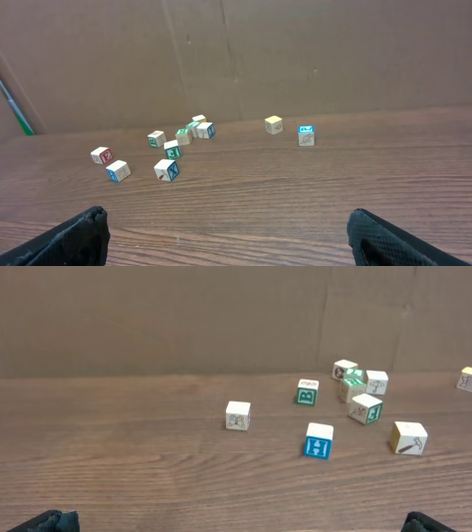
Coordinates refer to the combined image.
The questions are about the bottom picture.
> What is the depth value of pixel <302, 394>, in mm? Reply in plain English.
Pixel <302, 394> appears at a camera distance of 509 millimetres.
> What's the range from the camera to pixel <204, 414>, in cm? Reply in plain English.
The z-distance from the camera to pixel <204, 414> is 49 centimetres.
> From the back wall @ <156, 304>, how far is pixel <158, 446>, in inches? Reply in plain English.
Straight-line distance, the back wall @ <156, 304> to pixel <158, 446>: 12 inches.
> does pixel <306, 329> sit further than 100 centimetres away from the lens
nope
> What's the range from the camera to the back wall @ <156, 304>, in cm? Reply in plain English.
From where the picture was taken, the back wall @ <156, 304> is about 60 centimetres away.
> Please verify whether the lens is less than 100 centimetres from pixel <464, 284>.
yep
